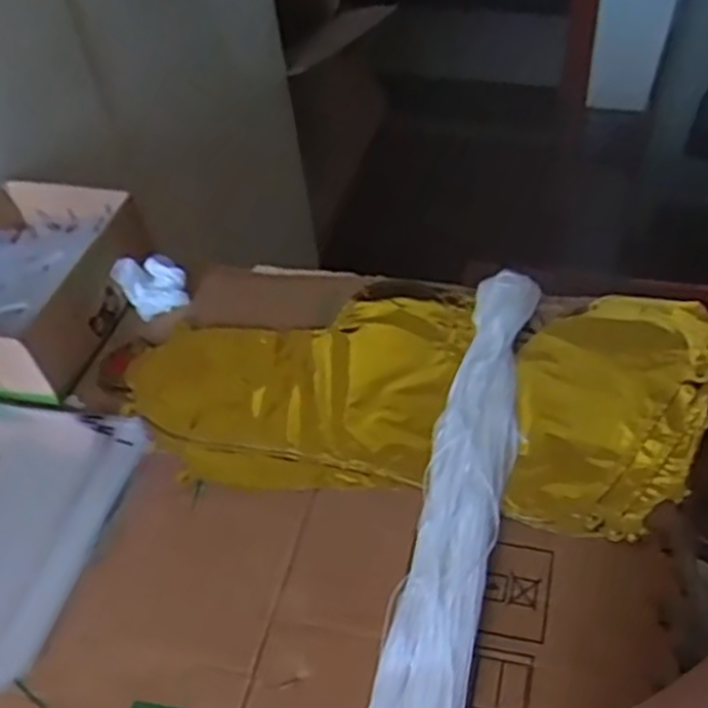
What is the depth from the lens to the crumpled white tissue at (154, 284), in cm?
66.7
